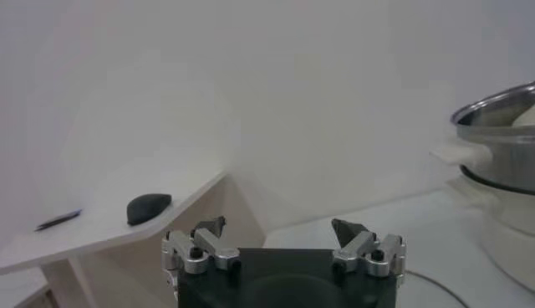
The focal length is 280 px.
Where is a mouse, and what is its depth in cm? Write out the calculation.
Pixel: (149, 204)
Endpoints: (127, 215), (171, 196)
Apparent size = √((171 - 127)² + (215 - 196)²) = 48 px
Physical size ≈ 8.7 cm
Depth = focal length × physical size / apparent size = 280 × 8.7 / 48 = 50.8 cm
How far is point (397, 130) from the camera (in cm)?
65.0
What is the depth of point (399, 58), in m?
0.609
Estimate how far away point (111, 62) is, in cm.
72.8
